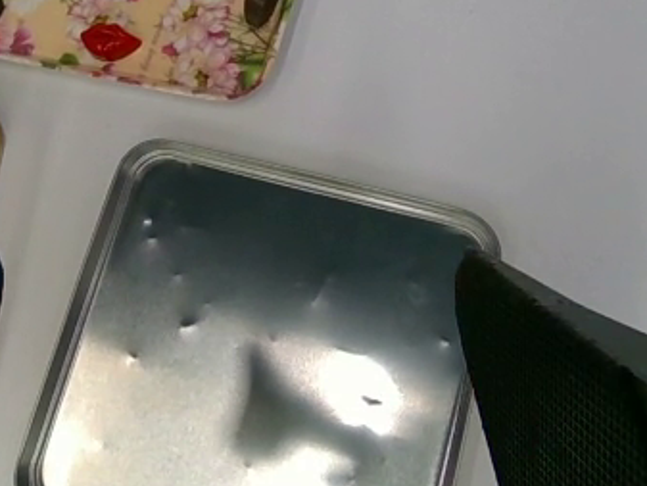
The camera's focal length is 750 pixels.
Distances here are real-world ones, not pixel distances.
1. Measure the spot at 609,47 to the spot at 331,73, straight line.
0.131 m
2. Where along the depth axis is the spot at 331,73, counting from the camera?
0.372 m
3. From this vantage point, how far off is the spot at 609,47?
0.362 m
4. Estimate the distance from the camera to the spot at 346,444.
0.338 m
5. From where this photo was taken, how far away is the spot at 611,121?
0.355 m
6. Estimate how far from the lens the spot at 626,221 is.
0.346 m
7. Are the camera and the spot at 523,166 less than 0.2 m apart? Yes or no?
No
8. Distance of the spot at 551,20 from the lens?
0.367 m
